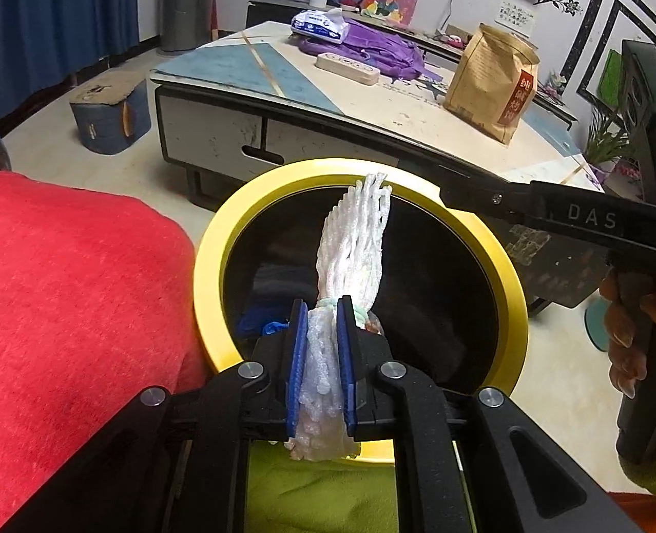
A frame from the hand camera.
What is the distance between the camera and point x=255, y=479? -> 24.8 centimeters
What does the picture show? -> A black gripper holds a bundle of white, foam-like netting over a round bin with a yellow rim.
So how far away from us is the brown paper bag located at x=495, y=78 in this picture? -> 53.0 centimeters
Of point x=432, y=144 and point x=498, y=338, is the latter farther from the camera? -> no
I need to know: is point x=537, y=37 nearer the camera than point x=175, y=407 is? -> no
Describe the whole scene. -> A hand-held black gripper with blue pads grips a white netted bundle above a dark, yellow-rimmed bin. Behind it is a worn table holding a brown paper bag, a purple cloth or bag, a white packet and a power strip. Red fabric is on the left, and a hand holds a black handle on the right.
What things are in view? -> Gripper, white netting, yellow-rimmed bin, table, paper bag, purple bag or cloth, power strip, red fabric, blue curtain, plant, hand.
